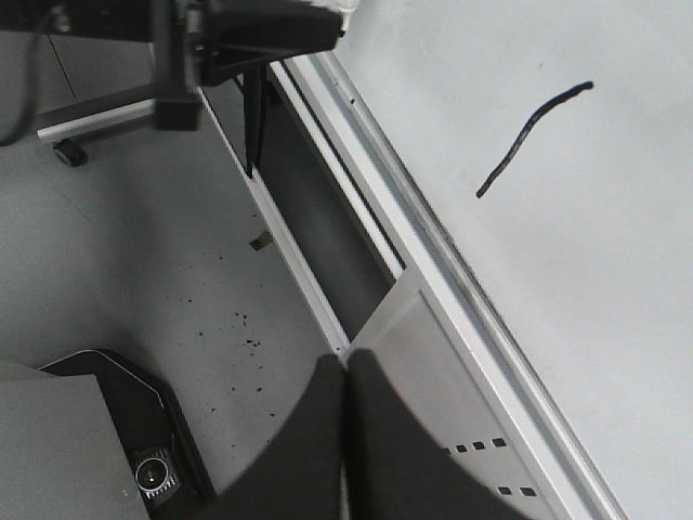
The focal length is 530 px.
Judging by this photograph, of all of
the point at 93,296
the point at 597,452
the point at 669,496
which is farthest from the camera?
the point at 93,296

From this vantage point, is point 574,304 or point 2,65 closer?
point 574,304

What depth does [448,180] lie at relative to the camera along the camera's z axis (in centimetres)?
32.3

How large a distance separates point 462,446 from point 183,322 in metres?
0.80

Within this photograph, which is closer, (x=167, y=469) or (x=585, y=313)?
(x=585, y=313)

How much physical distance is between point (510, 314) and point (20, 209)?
1.23 m

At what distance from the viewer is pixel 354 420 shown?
0.09 m

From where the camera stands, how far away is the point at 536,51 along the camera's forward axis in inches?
9.03

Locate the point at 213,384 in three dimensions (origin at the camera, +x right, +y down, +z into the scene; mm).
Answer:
(-282, 279, 1096)

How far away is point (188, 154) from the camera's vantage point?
1.35 metres

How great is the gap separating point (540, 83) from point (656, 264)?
90 mm

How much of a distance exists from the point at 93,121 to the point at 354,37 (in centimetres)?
109.1

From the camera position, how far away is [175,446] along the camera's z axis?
929 mm

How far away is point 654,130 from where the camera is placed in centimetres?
19.5

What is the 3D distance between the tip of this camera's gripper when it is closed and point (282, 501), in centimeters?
5.5

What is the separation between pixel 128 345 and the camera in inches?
43.35

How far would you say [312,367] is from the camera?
1147 mm

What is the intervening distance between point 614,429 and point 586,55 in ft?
0.61

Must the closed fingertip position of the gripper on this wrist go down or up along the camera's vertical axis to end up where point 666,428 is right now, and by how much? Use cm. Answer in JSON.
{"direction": "down", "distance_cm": 5.0}

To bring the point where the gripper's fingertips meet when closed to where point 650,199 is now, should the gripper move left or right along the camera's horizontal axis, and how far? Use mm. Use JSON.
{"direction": "right", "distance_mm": 115}

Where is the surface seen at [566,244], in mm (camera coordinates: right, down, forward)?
(104, -2, 255)

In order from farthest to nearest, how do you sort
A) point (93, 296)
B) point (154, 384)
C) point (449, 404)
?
point (93, 296) > point (154, 384) > point (449, 404)

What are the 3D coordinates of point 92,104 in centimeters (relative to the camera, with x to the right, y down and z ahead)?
(-59.3, -33.1, 122.9)

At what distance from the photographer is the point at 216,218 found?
1.28 m

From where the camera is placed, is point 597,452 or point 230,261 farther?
point 230,261

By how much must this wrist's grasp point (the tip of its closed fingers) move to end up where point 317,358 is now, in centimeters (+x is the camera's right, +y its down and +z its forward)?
(-7.2, 20.6, 103.8)

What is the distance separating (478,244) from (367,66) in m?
0.14
